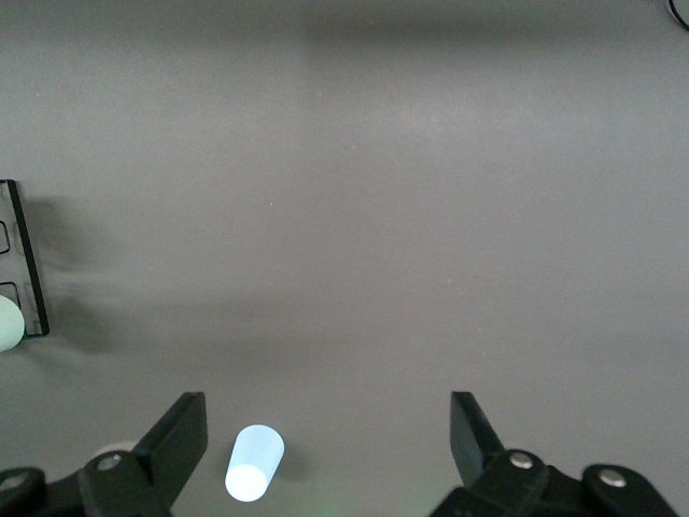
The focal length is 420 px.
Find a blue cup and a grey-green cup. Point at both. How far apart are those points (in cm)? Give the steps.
Blue cup: pixel (255, 463), depth ≈ 56.9 cm
Grey-green cup: pixel (8, 324), depth ≈ 51.4 cm
Offset across the image ≈ 35.8 cm
Depth offset = 56.9 − 51.4 = 5.5 cm
Total distance = √(offset across the image² + depth offset²) = √(35.8² + 5.5²) = 36.2 cm
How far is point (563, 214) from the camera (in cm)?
56.9
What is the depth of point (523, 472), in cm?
10.0
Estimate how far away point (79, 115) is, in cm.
55.2
